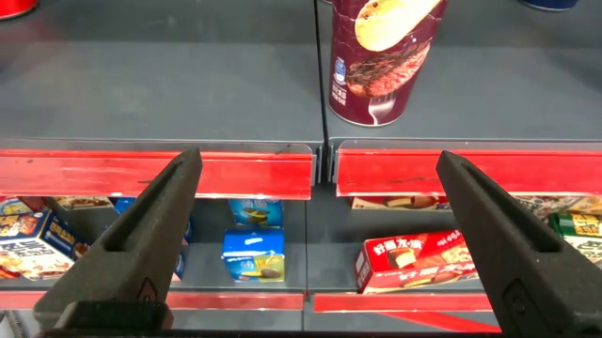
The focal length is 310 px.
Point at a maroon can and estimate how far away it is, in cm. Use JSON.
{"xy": [383, 28], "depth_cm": 18.1}
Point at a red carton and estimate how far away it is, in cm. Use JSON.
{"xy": [408, 261], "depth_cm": 47.9}
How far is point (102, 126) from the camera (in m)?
0.247
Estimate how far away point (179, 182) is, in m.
0.100
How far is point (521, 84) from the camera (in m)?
0.272
